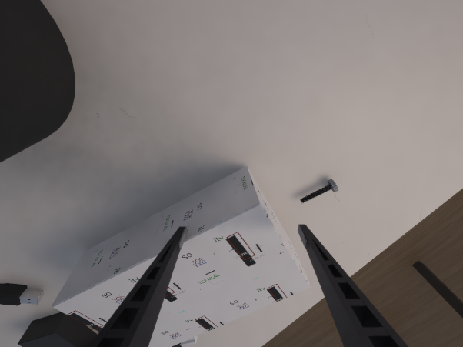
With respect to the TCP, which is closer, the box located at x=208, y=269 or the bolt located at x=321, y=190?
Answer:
the box
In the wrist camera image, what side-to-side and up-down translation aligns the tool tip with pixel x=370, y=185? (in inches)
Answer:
3.9 inches to the right, 0.1 inches up
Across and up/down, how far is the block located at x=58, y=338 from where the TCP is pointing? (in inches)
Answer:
5.9 inches to the left, 4.9 inches down
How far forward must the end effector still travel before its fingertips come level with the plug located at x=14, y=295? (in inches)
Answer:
0.8 inches
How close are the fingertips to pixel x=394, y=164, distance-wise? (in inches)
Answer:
4.9 inches
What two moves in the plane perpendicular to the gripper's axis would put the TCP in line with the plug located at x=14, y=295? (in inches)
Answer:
6.6 inches to the left, 2.9 inches down
